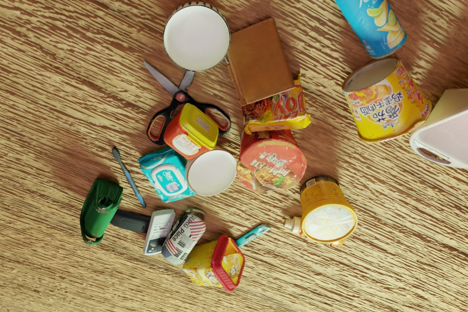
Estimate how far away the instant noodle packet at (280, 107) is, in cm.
79.9
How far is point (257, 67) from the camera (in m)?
0.743
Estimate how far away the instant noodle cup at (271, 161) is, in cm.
85.7
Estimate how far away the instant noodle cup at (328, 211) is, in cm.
94.0
